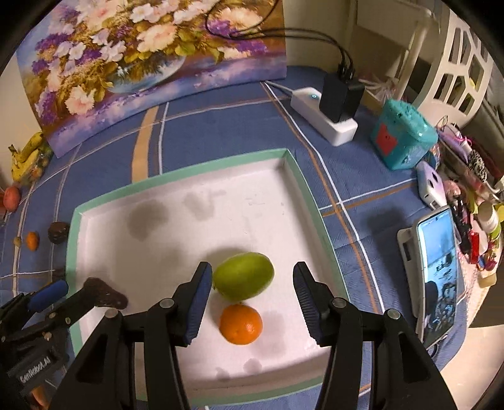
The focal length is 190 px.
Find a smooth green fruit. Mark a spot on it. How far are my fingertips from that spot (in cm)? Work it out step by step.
Where the fingertips would meet: pixel (252, 269), depth ≈ 12.9 cm
Smooth green fruit: pixel (244, 275), depth ≈ 14.2 cm
Ahead = object depth - fingertip depth = 14.2 - 12.9 = 1.3 cm
Right of the fingertips ≈ -0.6 cm
Down from the fingertips ≈ 0.8 cm
Distance = √(ahead² + right² + down²) = √(1.3² + (-0.6)² + 0.8²) = 1.6 cm
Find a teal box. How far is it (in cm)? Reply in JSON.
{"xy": [403, 136], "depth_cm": 17.6}
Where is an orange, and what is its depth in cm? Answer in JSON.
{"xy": [240, 326], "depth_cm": 12.9}
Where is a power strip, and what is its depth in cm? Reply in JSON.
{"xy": [305, 100], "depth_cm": 25.1}
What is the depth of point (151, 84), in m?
0.270
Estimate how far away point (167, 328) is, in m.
0.061
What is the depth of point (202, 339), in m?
0.148
